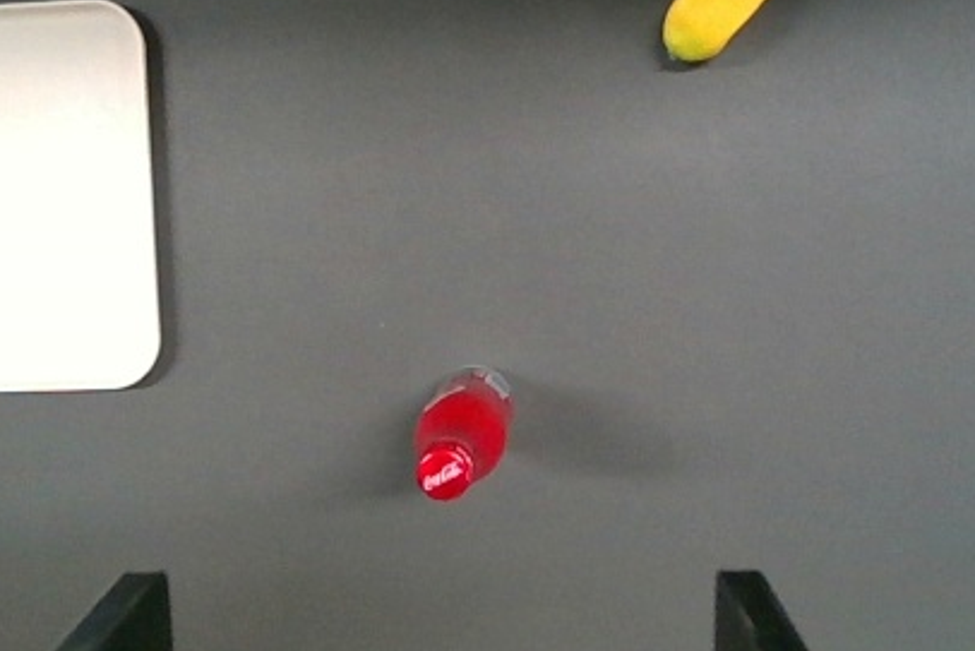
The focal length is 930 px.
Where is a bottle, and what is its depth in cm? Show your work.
Location: (462, 426)
Opposite edges: (416, 433), (505, 433)
Size in pixels = 505 - 416 = 89 px
True size ~ 5.2 cm
Distance from the camera = focal length * true size / size in pixels = 930 * 5.2 / 89 = 54.3 cm
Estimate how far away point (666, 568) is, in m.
0.634
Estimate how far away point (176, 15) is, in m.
0.630
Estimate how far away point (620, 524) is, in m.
0.633
